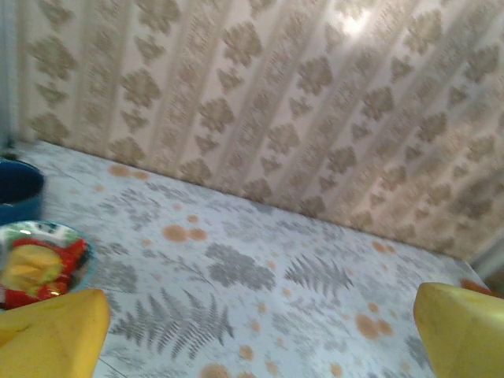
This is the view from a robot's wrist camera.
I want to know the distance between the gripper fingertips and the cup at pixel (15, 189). 43.2cm
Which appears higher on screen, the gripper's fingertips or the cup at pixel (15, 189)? the cup at pixel (15, 189)
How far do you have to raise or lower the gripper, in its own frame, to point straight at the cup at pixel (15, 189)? 9.9cm down
